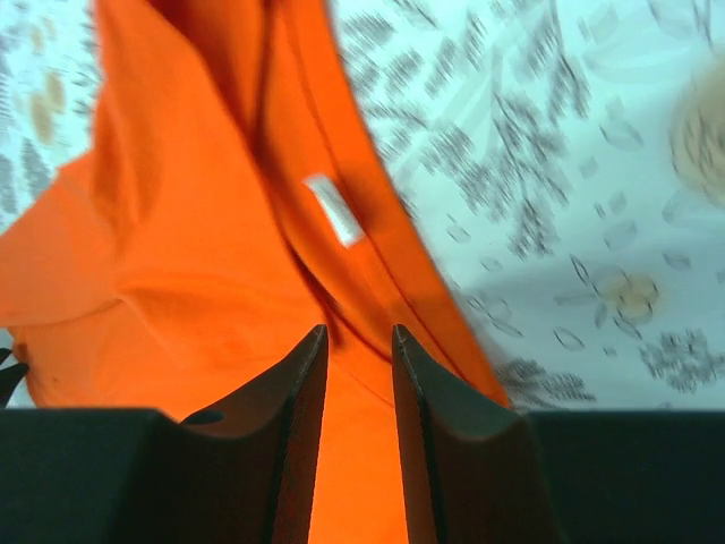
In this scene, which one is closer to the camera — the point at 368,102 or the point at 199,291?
the point at 368,102

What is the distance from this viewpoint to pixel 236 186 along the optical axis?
0.197 meters

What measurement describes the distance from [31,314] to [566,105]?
0.538 meters

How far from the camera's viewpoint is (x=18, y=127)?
0.372 meters

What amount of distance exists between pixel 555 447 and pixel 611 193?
11.3cm

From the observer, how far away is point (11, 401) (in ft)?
2.122

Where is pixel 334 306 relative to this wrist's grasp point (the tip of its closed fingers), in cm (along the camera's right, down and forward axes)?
(-1.1, -0.6, 4.4)

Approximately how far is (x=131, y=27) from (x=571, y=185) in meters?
0.180

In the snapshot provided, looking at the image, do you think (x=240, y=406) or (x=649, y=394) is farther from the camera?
(x=649, y=394)

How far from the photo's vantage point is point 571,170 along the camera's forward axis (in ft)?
0.420

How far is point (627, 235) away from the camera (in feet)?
0.406

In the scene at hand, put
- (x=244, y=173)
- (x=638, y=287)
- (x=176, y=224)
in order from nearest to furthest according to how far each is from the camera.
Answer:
1. (x=638, y=287)
2. (x=244, y=173)
3. (x=176, y=224)

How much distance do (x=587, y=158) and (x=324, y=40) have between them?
0.335ft

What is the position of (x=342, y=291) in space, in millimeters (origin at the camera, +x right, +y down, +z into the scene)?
(-8, 6, 185)

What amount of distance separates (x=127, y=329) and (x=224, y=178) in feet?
0.642

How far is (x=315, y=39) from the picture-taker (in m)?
0.165

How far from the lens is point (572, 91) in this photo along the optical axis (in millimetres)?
123

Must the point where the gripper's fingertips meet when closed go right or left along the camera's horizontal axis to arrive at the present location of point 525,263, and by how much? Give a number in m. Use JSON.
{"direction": "right", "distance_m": 0.054}

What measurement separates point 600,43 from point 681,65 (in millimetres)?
20

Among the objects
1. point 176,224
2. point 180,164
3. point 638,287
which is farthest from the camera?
point 176,224

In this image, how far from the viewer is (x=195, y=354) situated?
248mm

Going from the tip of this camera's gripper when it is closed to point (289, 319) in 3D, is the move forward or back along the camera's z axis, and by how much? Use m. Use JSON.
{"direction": "forward", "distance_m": 0.060}

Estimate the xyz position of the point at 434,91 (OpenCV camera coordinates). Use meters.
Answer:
(0.024, -0.061, 0.147)

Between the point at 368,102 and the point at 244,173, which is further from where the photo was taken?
the point at 244,173

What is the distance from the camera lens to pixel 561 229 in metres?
0.134

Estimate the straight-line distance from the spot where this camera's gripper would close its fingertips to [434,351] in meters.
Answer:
0.037

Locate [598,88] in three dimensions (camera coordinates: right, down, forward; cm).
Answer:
(6.4, -5.1, 11.9)
